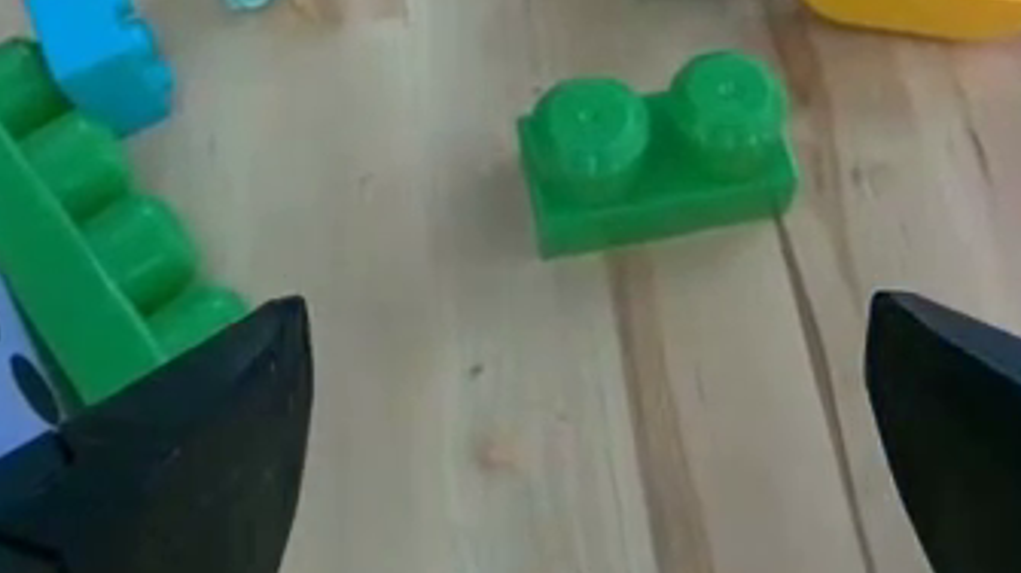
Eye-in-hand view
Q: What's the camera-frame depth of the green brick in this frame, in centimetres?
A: About 23.1 cm.
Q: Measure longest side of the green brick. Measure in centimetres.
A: About 6.0 cm.
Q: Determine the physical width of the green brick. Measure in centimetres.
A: About 3.6 cm.
